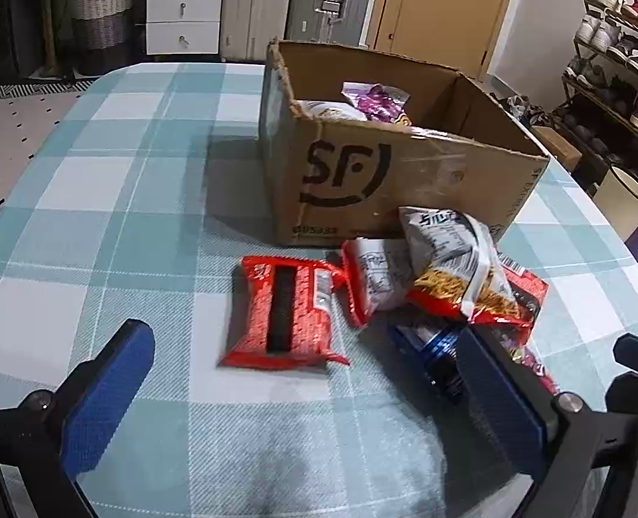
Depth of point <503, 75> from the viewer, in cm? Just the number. 269.0
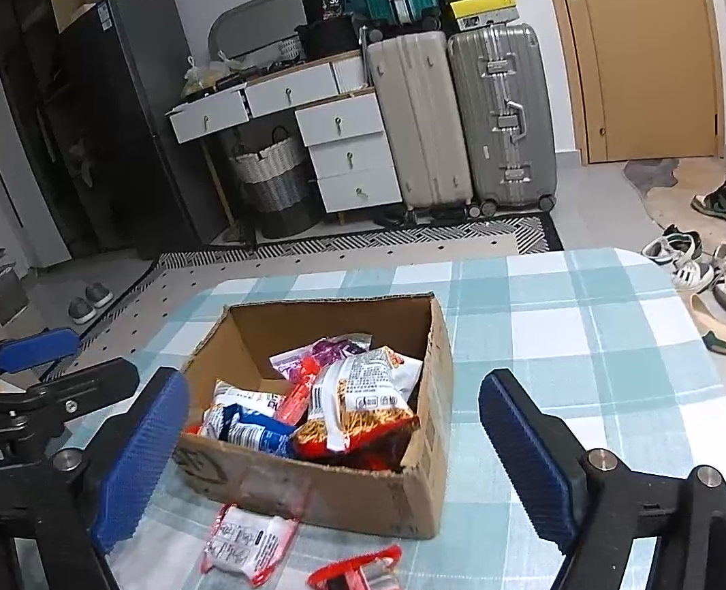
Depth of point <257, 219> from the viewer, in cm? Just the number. 225.7
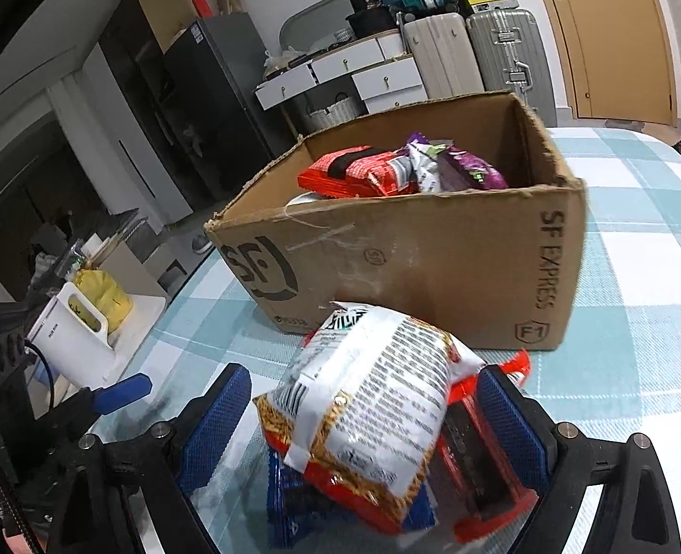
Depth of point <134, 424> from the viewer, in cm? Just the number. 24.8
